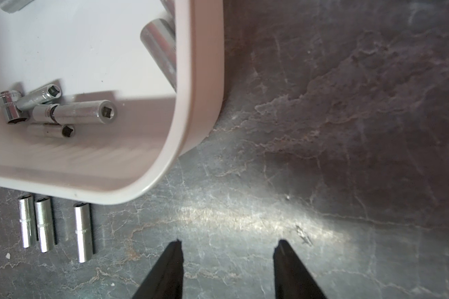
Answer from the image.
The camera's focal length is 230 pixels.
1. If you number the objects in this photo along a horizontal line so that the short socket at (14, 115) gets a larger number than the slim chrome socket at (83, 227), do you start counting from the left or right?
right
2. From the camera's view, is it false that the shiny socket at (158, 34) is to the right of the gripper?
yes
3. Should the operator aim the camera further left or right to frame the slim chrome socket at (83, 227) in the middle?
left
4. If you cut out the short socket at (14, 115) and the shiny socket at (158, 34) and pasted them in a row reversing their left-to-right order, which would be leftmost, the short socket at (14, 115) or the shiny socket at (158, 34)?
the shiny socket
